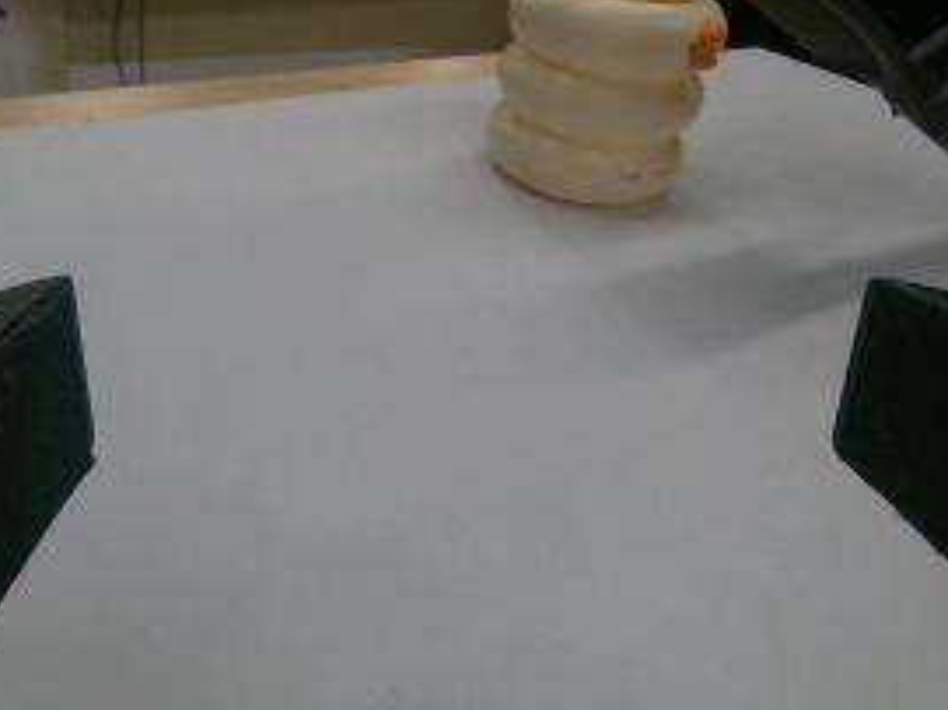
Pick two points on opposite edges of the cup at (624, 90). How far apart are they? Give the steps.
Real size ≈ 9.9 cm
Opposite edges: (497, 69), (701, 103)
Size in pixels = √((701 − 497)² + (103 − 69)²) = 207 px
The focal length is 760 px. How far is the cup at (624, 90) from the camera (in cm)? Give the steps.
Depth = focal length × real size / size in pixels = 760 × 9.9 / 207 = 36.3 cm
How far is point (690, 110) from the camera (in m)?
0.363
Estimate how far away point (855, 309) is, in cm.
32.9
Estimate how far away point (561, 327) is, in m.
0.297
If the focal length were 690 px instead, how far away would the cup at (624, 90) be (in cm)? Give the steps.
Depth = focal length × real size / size in pixels = 690 × 9.9 / 207 = 33.0 cm
